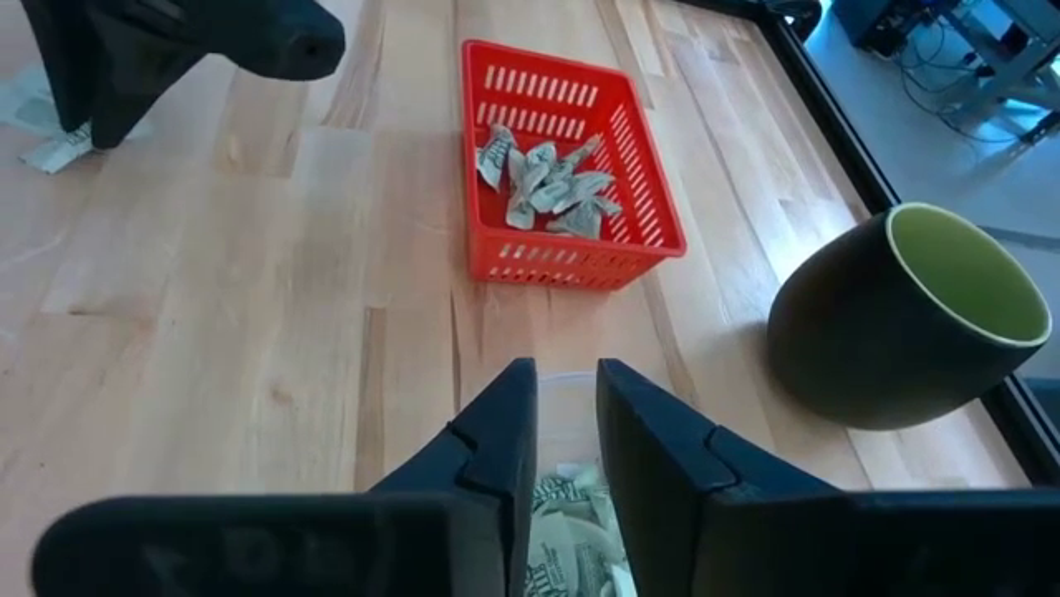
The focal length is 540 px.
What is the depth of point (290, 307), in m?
0.26
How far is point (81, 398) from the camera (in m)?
0.21
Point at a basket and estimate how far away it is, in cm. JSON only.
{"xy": [560, 100], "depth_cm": 35.8}
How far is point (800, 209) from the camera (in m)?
0.43
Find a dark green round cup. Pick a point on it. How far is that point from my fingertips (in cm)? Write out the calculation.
Where the fingertips would meet: pixel (579, 389), depth ≈ 10.9 cm
Dark green round cup: pixel (911, 317), depth ≈ 23.7 cm
Ahead = object depth - fingertip depth = 23.7 - 10.9 = 12.8 cm
Right of the fingertips ≈ 16.0 cm
Down from the fingertips ≈ -0.9 cm
Distance = sqrt(ahead^2 + right^2 + down^2) = sqrt(12.8^2 + 16.0^2 + (-0.9)^2) = 20.5 cm
